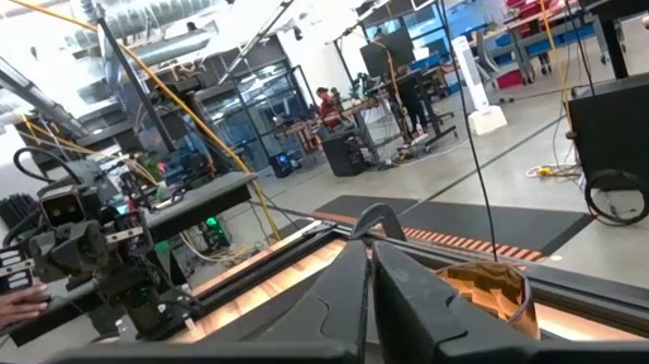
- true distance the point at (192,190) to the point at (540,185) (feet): 7.3
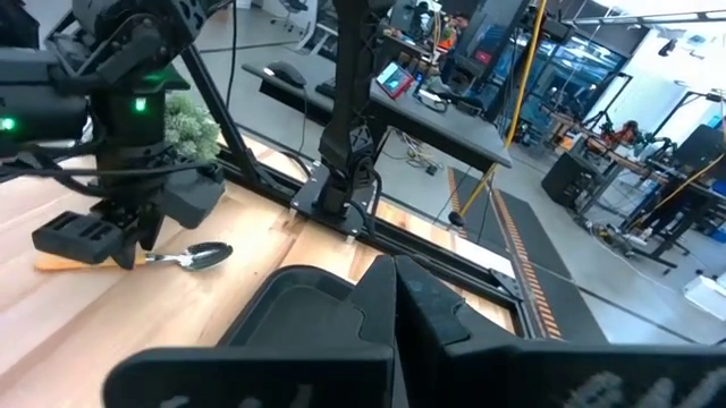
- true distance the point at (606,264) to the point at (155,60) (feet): 13.1
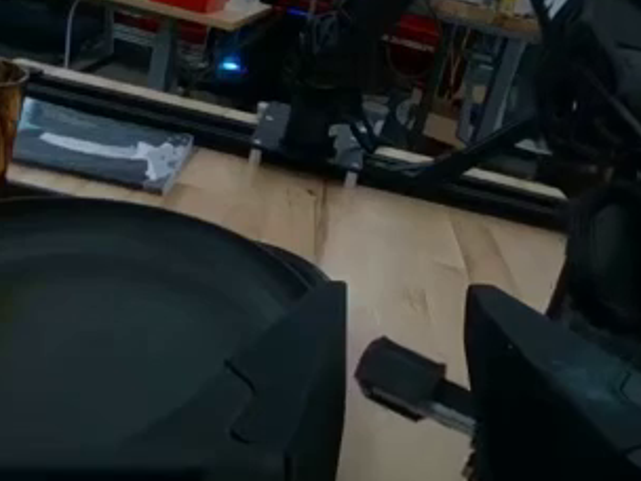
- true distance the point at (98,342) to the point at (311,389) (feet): 1.1
